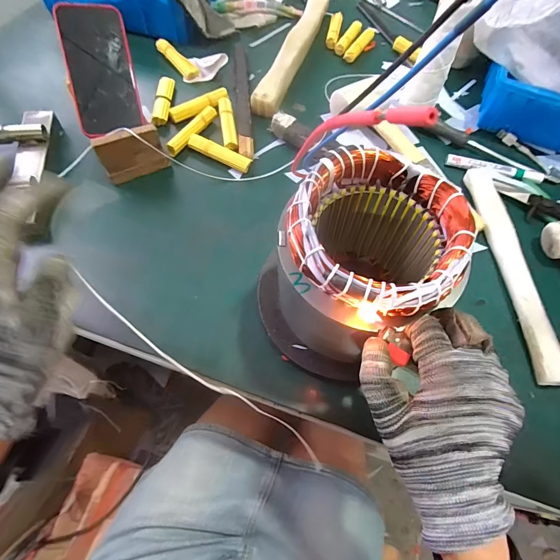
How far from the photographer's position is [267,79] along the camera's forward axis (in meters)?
0.552

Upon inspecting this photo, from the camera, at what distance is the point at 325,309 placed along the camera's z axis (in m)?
0.258

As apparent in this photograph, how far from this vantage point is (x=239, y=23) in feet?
2.166

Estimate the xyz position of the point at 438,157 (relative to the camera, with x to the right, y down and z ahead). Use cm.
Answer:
(24.8, -19.0, 52.5)

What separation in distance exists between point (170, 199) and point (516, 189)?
0.488 metres

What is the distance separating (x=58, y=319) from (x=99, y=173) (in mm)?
345

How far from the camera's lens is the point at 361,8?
2.273 feet

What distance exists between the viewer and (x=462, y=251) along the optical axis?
23.9 centimetres

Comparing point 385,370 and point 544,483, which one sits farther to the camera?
point 544,483

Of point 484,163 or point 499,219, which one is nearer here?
point 499,219

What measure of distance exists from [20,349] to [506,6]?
0.689 m

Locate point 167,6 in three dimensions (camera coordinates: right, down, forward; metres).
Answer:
(-0.186, -0.457, 0.584)

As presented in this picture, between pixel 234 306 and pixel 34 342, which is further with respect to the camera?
pixel 234 306

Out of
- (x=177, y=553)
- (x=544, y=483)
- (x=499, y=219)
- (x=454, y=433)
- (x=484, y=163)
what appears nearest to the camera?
(x=454, y=433)

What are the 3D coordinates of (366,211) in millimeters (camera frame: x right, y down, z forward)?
(85, -66, 329)

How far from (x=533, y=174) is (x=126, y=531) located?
29.06 inches

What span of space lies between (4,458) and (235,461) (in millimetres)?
313

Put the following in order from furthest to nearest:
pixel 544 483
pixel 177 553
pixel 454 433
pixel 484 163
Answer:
pixel 484 163 → pixel 177 553 → pixel 544 483 → pixel 454 433

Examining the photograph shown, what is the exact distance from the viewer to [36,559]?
0.472 metres

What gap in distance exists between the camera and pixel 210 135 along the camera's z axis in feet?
1.780

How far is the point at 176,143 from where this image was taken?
0.497m

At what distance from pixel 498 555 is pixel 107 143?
1.737ft

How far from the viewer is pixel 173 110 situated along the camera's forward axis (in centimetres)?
52.6
